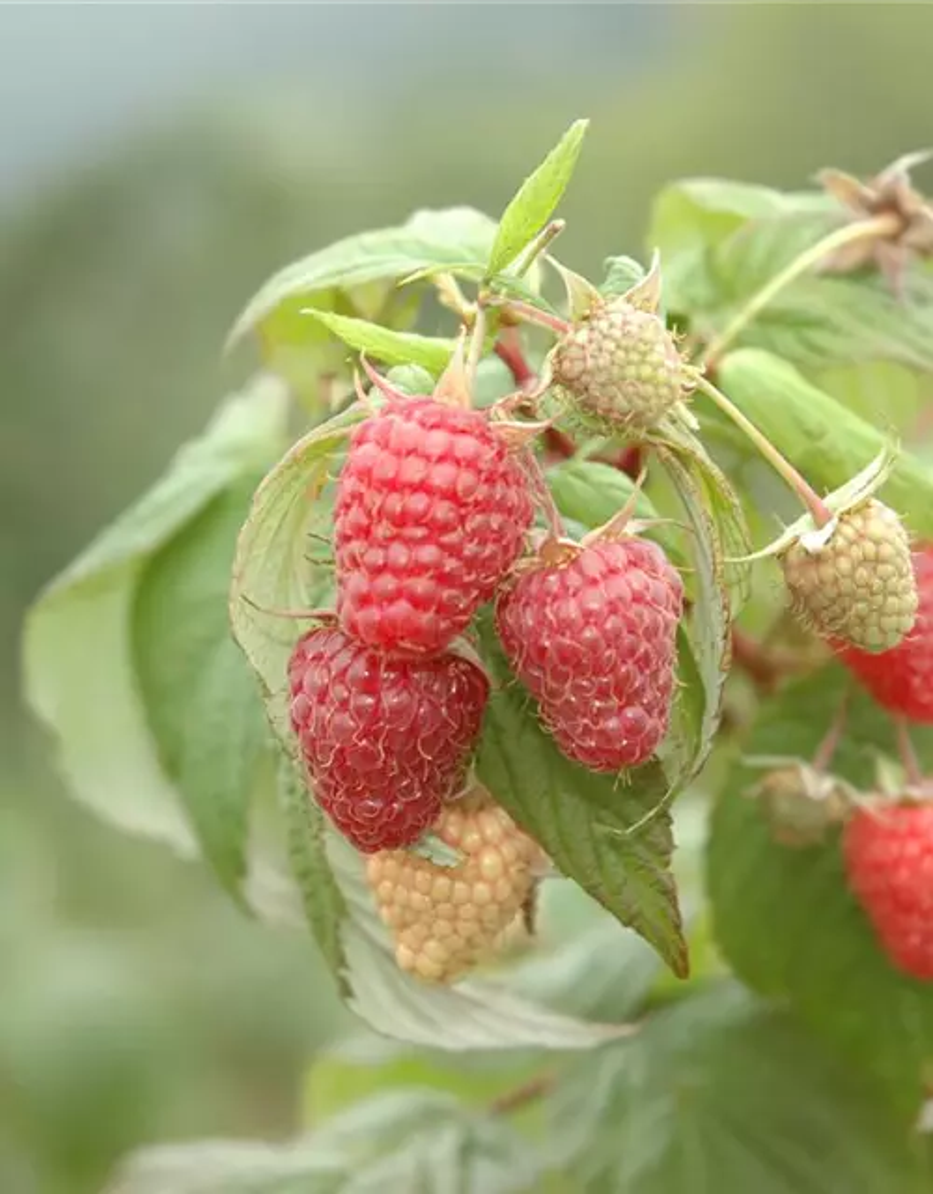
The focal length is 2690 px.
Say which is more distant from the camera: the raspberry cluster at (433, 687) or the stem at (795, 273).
stem

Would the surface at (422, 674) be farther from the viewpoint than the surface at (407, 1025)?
no

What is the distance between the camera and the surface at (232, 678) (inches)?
12.3

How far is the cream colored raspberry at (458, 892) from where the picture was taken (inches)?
10.3

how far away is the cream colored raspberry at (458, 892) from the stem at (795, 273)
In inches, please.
3.2

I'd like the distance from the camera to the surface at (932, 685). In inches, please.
11.0

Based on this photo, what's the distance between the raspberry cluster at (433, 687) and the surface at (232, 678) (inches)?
3.1

